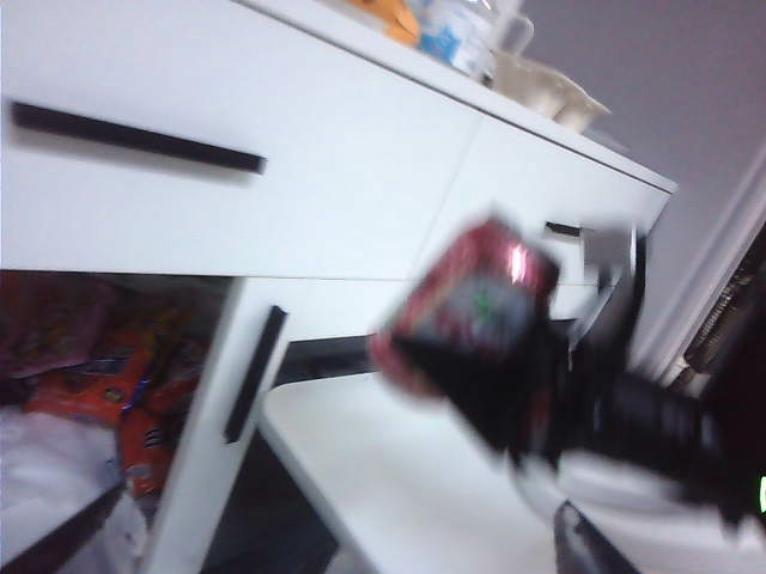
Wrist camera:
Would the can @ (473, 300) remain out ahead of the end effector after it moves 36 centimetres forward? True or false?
False
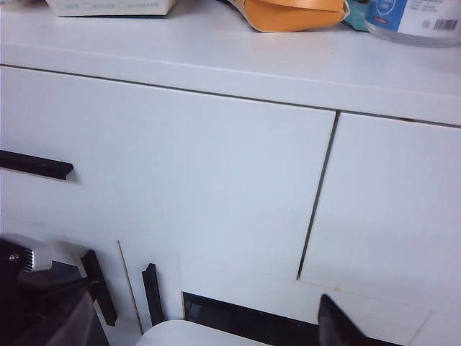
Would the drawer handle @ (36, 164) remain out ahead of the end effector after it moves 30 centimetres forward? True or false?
False
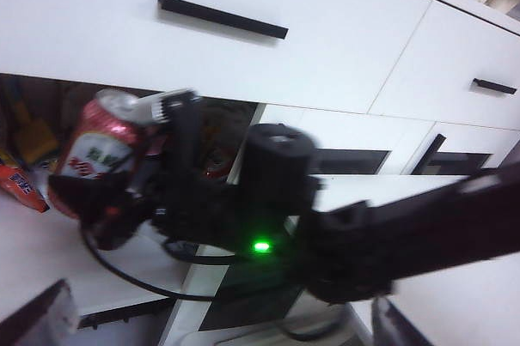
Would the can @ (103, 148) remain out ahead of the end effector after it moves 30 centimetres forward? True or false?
False
